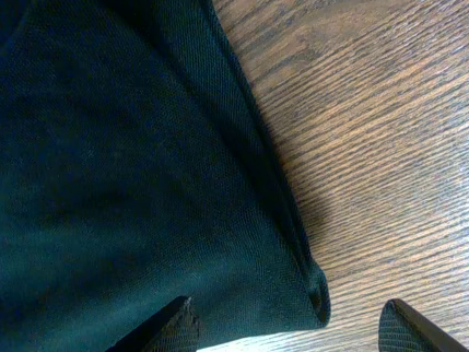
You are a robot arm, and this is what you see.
**Question:** left shift needed to align gripper with the black cloth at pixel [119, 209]?
**Answer:** yes

**Question:** How far must the jaws travel forward to reach the level of the black cloth?
**Answer:** Around 0.059 m to go.

